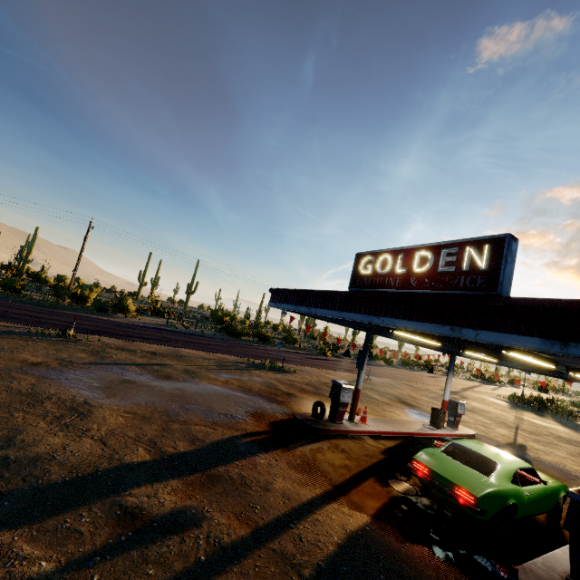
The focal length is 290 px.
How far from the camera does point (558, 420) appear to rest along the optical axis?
28672 mm

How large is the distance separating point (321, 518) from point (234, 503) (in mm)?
1716

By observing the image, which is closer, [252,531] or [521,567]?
[252,531]

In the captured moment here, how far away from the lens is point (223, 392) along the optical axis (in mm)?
12164

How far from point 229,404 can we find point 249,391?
242 centimetres

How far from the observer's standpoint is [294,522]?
5352 mm

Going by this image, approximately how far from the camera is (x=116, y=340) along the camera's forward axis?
660 inches

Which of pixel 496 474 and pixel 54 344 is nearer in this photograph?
pixel 496 474

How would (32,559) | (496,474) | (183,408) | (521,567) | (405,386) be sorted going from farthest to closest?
1. (405,386)
2. (183,408)
3. (496,474)
4. (521,567)
5. (32,559)

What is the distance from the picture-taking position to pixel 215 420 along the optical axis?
30.3 ft

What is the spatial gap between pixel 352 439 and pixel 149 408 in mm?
6995

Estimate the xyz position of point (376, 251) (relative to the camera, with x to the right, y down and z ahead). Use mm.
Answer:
(3190, -1419, 10688)

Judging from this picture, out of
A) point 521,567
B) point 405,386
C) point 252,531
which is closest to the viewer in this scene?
point 252,531

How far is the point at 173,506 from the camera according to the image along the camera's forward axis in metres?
5.01

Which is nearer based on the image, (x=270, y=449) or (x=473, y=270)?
(x=473, y=270)

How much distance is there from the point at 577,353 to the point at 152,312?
38882 mm

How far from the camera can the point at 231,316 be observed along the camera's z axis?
59906 mm

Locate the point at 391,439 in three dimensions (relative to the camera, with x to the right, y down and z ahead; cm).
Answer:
(409, 598, 1164)

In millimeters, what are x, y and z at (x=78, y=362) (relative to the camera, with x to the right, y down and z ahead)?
(-8352, 2879, 11445)

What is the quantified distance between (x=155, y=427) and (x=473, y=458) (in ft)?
27.4

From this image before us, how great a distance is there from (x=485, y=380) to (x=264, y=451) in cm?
6590

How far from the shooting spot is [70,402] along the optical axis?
801 cm

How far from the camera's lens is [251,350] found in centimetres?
2538
